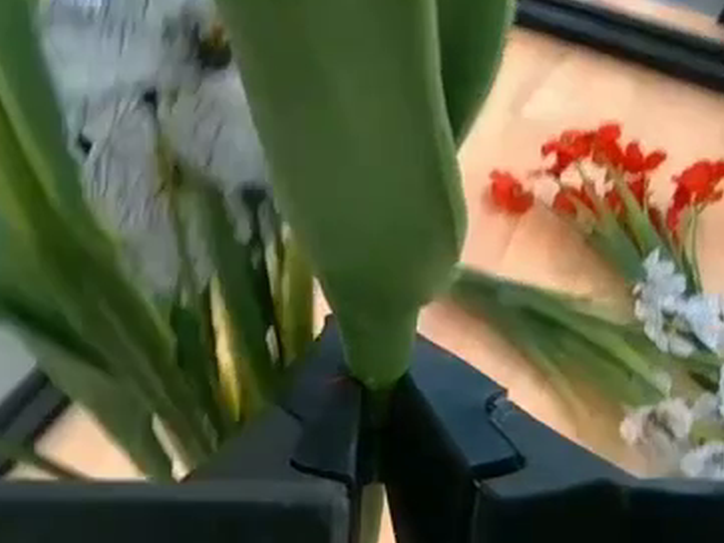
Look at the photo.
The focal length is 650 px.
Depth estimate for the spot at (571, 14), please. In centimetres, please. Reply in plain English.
The camera is 68.2 cm from the spot at (571, 14).
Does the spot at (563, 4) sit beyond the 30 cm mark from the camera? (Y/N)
Y
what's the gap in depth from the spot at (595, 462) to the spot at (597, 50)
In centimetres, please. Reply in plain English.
59.6 cm.
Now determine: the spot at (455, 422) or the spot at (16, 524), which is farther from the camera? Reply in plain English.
The spot at (455, 422), I'd say.
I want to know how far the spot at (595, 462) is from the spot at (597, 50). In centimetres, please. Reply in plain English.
Around 67.8 cm.
